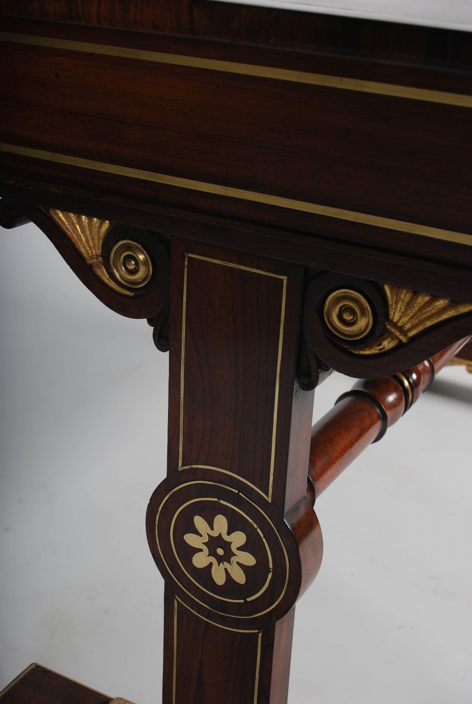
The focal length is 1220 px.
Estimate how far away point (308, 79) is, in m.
0.636
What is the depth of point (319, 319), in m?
0.702
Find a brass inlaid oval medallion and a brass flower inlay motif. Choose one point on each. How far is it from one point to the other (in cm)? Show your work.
Brass inlaid oval medallion: at (222, 549), depth ~ 78.4 cm
Brass flower inlay motif: at (221, 551), depth ~ 78.4 cm
Offset in the image plane ~ 0.1 cm
Depth offset = 78.4 - 78.4 = 0.0 cm
Distance = sqrt(offset in the image plane**2 + depth offset**2) = sqrt(0.1**2 + 0.0**2) = 0.1 cm
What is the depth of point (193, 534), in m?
0.792
